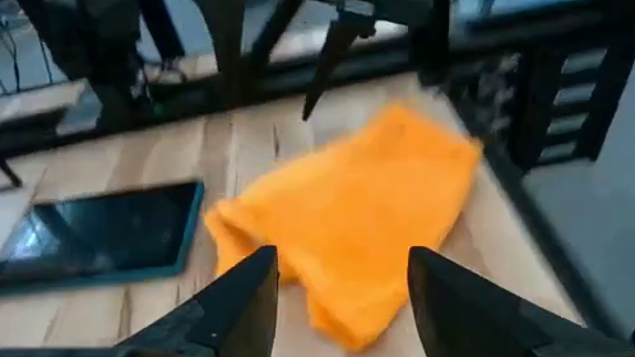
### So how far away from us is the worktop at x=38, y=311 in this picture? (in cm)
About 32.6 cm.

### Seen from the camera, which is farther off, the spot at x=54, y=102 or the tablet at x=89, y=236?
The spot at x=54, y=102.

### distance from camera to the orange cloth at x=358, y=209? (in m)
About 0.298 m.

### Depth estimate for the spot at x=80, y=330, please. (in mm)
About 304 mm.

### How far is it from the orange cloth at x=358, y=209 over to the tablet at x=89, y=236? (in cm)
About 25.6 cm.

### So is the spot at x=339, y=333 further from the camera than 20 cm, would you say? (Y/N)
Y.

